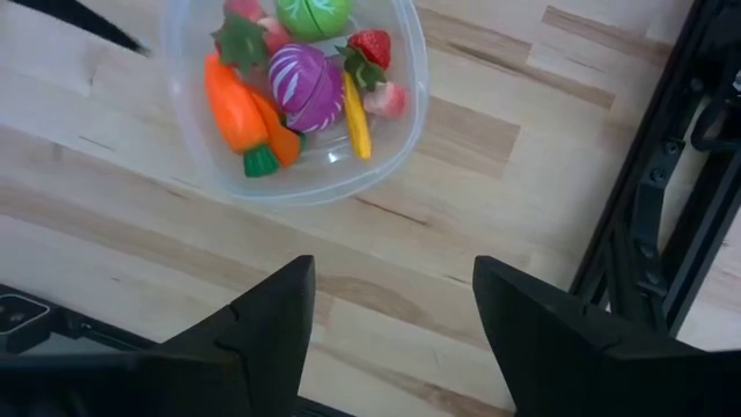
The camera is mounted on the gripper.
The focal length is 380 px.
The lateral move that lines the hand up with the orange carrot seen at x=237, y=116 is 10 cm to the left.
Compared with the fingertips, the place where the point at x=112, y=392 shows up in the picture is lower.
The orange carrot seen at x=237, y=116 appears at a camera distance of 26 cm.
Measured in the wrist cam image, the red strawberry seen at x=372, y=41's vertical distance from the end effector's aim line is 7 cm up.
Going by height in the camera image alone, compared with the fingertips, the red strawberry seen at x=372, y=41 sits higher.
